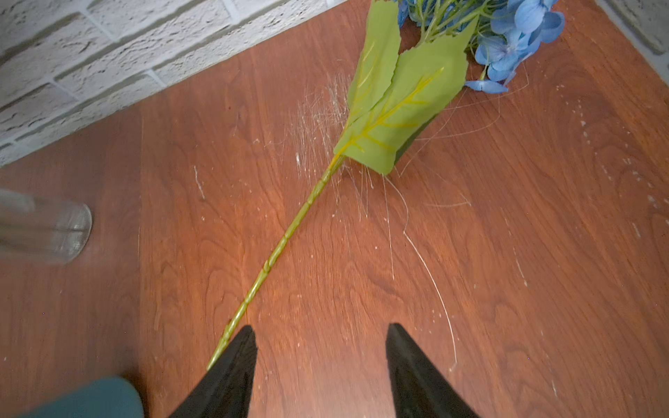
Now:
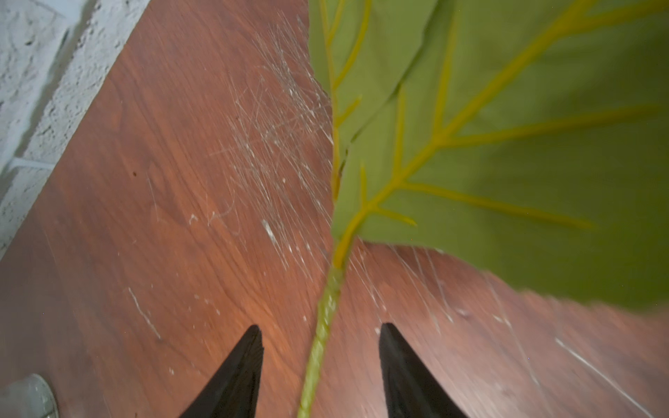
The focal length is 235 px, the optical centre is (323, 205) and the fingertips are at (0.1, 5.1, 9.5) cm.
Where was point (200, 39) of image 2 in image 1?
[298, 62]
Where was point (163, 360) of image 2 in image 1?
[200, 211]
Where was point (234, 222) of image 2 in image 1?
[280, 149]
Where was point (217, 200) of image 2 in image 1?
[275, 136]
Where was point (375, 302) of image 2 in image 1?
[337, 202]
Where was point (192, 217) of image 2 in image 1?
[256, 140]
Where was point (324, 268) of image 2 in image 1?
[319, 182]
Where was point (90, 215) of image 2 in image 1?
[185, 119]
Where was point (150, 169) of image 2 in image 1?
[240, 108]
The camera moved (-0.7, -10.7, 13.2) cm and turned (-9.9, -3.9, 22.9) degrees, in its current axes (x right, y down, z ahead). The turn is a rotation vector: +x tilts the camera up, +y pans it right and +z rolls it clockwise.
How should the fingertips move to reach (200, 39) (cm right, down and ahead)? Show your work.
Same point in image 1: (298, 62)
Lens distortion: small, but non-square pixels can throw off triangulation
Depth ≈ 17.1 cm
Right of the camera ≈ -9.0 cm
Down from the camera ≈ -11.3 cm
From the fingertips = (right, down, depth) - fingertips = (-9.0, -11.3, 17.1) - (0.1, 5.1, 9.5) = (-9.1, -16.4, 7.6) cm
Between the fingers? no
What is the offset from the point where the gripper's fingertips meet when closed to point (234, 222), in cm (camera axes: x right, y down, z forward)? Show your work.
Same point in image 1: (280, 149)
Lens distortion: small, but non-square pixels can throw off triangulation
Depth ≈ 16.2 cm
Right of the camera = (x - centre x) · depth / focal length = (234 - 323) · 16.2 / 235 = -6.1 cm
Down from the camera = (y - centre y) · depth / focal length = (222 - 205) · 16.2 / 235 = 1.2 cm
From the fingertips = (right, down, depth) - fingertips = (-6.1, 1.2, 16.2) - (0.1, 5.1, 9.5) = (-6.2, -3.9, 6.7) cm
Between the fingers? no
